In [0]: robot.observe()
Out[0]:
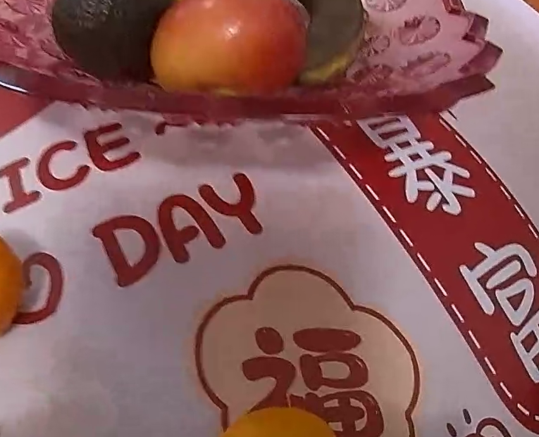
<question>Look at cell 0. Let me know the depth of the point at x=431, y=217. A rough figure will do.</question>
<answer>Close to 20 cm.</answer>
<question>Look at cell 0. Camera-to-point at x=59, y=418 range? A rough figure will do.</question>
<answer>The depth is 12 cm.</answer>
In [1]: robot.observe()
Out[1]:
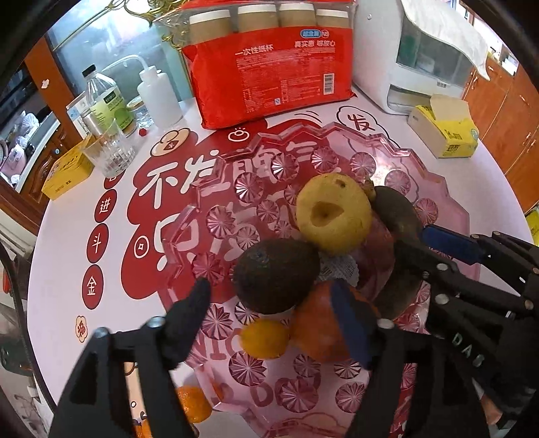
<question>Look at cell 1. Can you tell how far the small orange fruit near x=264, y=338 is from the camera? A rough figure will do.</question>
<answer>Roughly 13 cm from the viewpoint.</answer>
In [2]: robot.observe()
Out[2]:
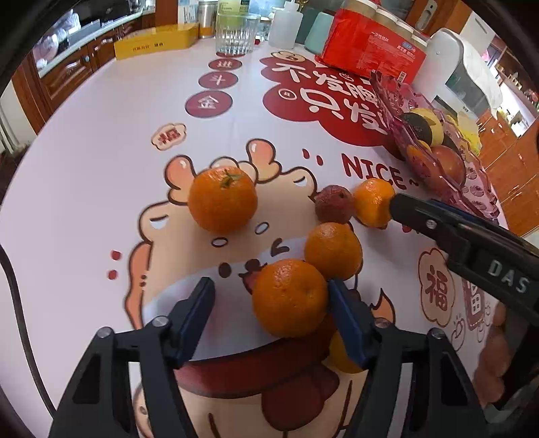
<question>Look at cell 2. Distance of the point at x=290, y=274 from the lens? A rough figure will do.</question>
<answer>I'd estimate 10 cm.</answer>
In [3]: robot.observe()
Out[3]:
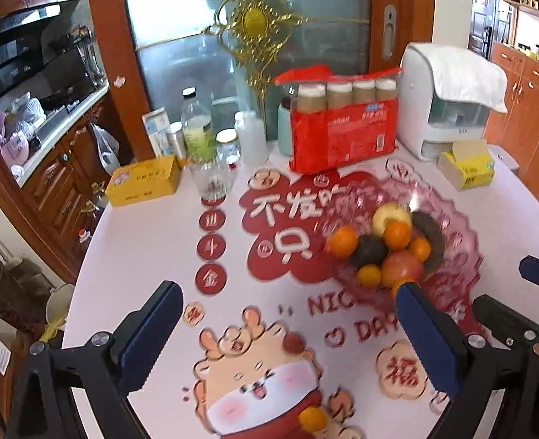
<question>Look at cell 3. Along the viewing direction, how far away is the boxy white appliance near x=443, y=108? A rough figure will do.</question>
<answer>It's about 47 cm away.</answer>
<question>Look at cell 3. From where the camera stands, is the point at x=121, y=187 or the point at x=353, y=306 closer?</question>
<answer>the point at x=353, y=306</answer>
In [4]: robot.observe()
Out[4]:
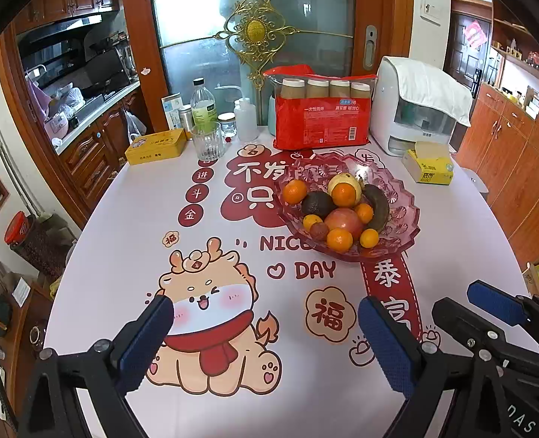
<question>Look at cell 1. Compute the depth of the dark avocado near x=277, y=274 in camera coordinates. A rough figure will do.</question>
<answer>14 cm from the camera.</answer>
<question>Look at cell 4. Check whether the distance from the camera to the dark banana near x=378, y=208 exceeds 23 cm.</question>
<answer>Yes</answer>
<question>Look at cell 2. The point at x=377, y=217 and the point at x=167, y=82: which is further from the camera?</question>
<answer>The point at x=167, y=82, I'd say.</answer>
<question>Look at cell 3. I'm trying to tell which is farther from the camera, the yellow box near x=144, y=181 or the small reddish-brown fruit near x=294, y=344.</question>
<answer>The yellow box is further.</answer>
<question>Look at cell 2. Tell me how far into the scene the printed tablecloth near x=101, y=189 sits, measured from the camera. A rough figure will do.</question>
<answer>14 cm or so.</answer>
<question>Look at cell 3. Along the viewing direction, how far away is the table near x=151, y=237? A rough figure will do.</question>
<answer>Approximately 50 cm.</answer>
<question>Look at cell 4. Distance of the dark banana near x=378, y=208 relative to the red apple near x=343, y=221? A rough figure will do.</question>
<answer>About 10 cm apart.</answer>
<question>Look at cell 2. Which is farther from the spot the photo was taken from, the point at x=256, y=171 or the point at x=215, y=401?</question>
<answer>It's the point at x=256, y=171.</answer>
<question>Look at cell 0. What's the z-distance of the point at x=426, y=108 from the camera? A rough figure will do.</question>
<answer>Depth: 13 cm.</answer>
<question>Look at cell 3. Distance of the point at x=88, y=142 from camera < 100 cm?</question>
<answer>No</answer>
